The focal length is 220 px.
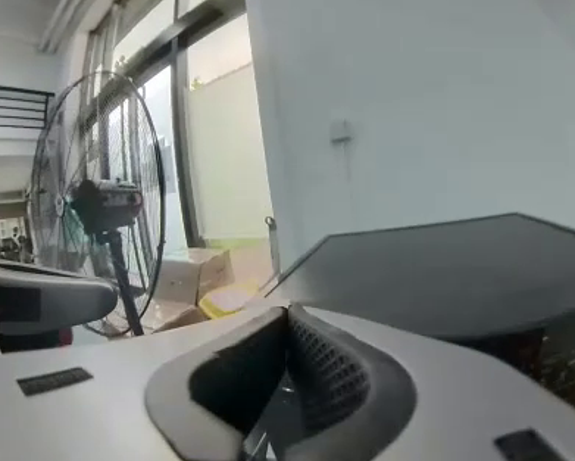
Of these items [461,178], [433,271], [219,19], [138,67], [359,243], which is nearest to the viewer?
[433,271]

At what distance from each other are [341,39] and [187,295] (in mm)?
1644

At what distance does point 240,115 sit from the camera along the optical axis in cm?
149.2

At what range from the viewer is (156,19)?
5.366ft

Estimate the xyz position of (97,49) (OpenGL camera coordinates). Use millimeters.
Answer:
(-3272, 2903, -2276)

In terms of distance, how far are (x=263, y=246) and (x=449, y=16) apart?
174.5cm

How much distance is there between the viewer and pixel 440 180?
81.7 centimetres

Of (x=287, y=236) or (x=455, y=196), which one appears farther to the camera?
(x=287, y=236)

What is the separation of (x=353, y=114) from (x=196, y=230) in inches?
61.36

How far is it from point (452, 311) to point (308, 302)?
0.20m

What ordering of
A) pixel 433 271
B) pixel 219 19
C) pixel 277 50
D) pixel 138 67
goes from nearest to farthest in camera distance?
1. pixel 433 271
2. pixel 277 50
3. pixel 219 19
4. pixel 138 67

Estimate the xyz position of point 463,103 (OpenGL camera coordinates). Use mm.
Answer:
(757, 504, -696)

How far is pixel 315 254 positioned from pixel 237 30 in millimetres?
1926

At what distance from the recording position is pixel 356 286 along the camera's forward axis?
358 mm

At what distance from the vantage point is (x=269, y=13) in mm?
920

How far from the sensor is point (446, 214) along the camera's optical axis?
0.84 metres

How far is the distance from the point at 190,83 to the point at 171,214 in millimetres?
1256

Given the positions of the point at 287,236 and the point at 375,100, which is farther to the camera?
the point at 287,236

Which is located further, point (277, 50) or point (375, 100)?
point (277, 50)

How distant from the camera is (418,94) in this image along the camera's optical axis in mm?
766

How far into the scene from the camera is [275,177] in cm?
109.0

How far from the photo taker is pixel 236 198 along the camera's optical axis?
64.80 inches

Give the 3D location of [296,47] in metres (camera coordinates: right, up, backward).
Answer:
(0.049, 0.939, -0.918)
